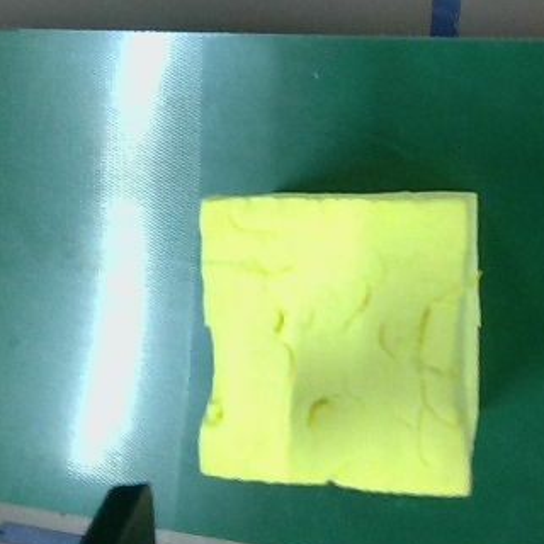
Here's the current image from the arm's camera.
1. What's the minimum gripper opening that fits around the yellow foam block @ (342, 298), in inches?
It measures about 2.4 inches.
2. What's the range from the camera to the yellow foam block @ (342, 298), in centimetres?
The camera is 17.9 centimetres from the yellow foam block @ (342, 298).
